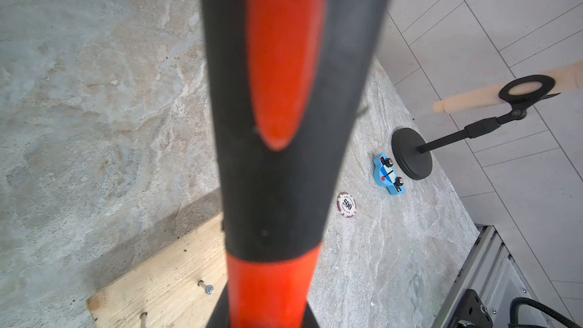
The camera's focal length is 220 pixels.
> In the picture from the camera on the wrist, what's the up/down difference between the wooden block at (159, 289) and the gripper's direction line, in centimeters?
down by 10.5 centimeters
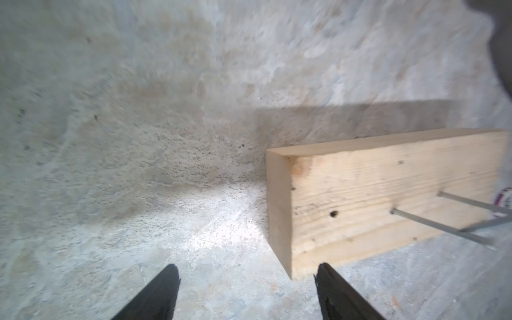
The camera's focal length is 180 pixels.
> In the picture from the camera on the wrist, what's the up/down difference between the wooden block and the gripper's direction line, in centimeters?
up by 3.0 centimeters
